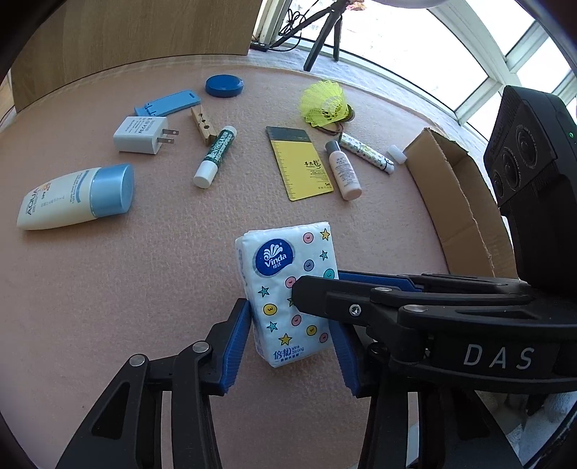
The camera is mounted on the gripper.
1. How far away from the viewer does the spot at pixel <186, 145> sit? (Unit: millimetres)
181 millimetres or so.
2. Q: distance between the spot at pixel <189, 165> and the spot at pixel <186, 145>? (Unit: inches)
Around 1.1 inches.
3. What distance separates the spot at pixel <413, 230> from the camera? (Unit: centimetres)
Estimated at 22.9 centimetres.
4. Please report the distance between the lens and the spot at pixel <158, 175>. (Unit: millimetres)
The depth is 161 millimetres.
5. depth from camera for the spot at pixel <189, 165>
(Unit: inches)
The depth is 6.8 inches.
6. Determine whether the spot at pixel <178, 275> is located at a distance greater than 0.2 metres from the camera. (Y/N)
N
